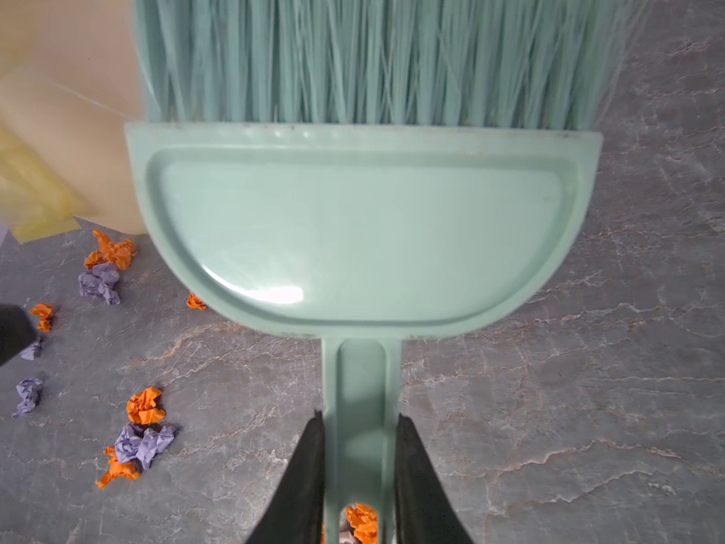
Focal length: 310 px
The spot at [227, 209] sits 3.2 in from the camera.
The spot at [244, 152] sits 3.0 in from the camera.
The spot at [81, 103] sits 9.2 in from the camera.
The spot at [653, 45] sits 10.0 in from the camera.
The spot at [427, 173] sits 3.1 in from the camera.
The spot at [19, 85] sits 8.1 in from the camera.
